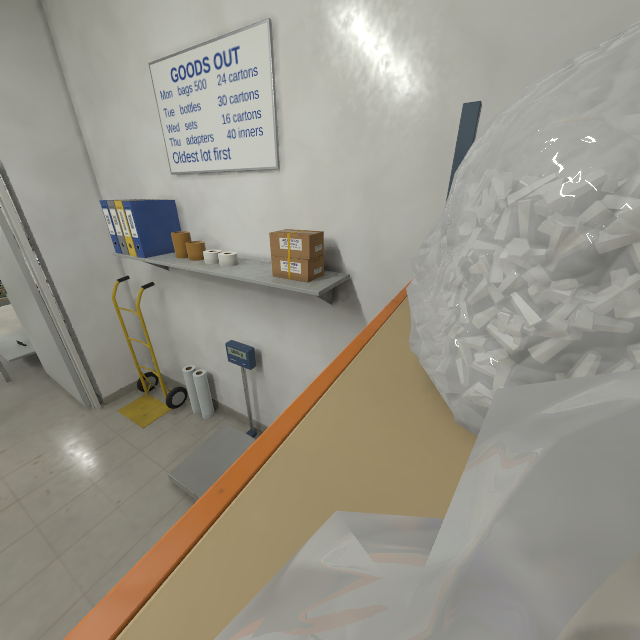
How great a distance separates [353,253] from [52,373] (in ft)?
11.001

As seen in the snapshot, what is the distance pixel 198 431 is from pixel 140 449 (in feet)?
1.353

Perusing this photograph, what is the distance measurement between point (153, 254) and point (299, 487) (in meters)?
1.883

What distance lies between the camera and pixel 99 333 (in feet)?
7.801

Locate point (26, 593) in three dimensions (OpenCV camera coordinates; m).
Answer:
(-1.440, 1.341, 1.350)

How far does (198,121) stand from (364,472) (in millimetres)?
1802

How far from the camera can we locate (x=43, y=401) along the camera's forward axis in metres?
2.589

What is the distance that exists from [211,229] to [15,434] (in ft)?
7.880

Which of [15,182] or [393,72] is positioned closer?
[393,72]

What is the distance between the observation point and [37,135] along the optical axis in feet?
5.983

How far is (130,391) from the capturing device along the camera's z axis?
270.8cm

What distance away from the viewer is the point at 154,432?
2251 mm

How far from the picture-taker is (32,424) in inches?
91.85

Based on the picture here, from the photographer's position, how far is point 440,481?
0.694 feet

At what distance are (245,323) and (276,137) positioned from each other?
1.095m

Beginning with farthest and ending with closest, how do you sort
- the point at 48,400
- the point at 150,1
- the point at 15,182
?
1. the point at 48,400
2. the point at 15,182
3. the point at 150,1

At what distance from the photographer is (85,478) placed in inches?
74.46

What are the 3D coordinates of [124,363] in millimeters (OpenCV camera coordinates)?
(-1854, 413, 2610)

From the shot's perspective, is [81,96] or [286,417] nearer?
[286,417]

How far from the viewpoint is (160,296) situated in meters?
2.292

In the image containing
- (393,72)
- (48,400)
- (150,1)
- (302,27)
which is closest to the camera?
(393,72)

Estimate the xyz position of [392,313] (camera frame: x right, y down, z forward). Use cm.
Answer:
(13.4, -1.2, 50.9)

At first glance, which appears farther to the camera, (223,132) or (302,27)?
(223,132)
